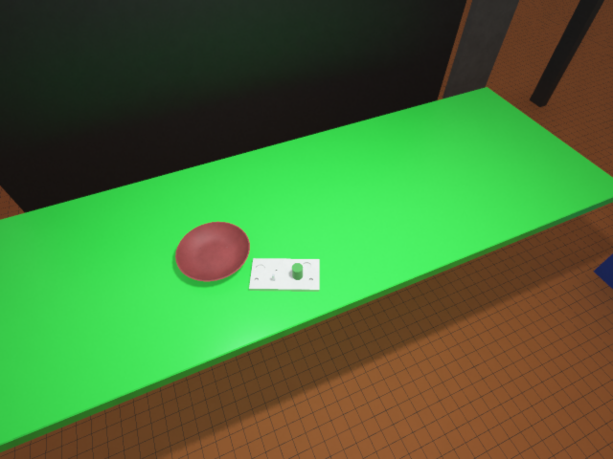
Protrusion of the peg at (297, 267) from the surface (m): 0.030 meters
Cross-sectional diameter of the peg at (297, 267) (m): 0.022 meters
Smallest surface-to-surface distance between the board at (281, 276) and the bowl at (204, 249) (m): 0.016 meters
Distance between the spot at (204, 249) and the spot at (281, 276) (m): 0.182 meters
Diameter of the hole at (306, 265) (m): 0.019 meters
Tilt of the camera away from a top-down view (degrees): 39 degrees
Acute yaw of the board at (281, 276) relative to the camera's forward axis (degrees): 88 degrees
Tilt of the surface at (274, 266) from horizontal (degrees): 0 degrees
